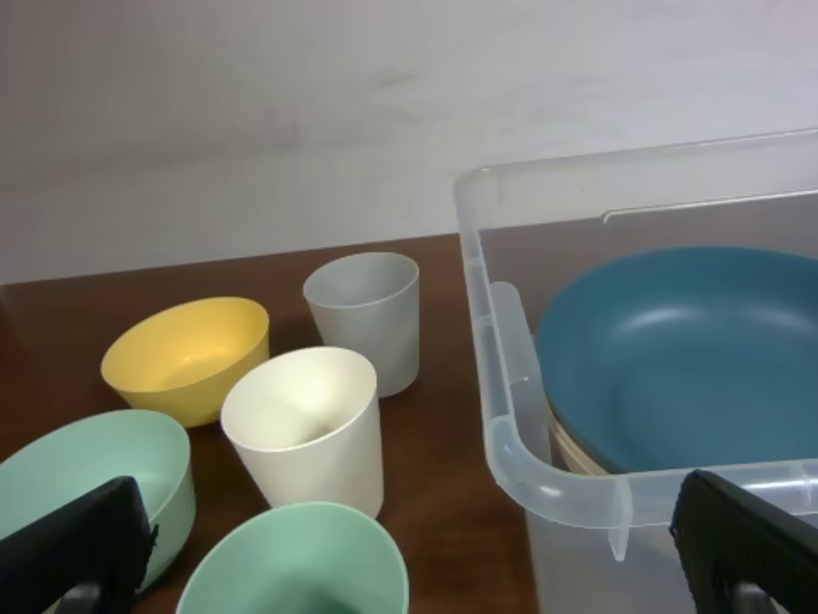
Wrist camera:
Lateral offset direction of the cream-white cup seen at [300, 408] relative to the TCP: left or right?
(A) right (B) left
(B)
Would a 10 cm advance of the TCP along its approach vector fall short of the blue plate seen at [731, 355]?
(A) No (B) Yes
(B)
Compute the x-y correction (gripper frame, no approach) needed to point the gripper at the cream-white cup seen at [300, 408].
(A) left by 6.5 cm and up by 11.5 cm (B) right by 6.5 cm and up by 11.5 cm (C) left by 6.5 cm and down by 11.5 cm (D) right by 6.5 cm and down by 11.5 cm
(C)
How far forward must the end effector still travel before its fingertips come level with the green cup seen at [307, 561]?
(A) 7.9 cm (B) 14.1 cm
(A)
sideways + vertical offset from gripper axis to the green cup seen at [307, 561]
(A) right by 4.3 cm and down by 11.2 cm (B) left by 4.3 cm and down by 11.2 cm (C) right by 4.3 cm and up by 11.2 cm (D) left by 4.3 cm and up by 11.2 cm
(B)
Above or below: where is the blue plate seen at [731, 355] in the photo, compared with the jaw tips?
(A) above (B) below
(A)
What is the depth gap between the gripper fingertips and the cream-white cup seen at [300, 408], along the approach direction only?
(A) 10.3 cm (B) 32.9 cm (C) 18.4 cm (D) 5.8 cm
(C)
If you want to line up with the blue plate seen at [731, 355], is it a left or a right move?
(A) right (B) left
(A)
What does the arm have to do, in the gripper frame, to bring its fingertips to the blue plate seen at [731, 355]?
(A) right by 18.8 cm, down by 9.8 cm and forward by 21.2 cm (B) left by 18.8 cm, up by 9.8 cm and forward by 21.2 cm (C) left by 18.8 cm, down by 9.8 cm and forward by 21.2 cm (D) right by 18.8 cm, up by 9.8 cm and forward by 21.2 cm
(A)
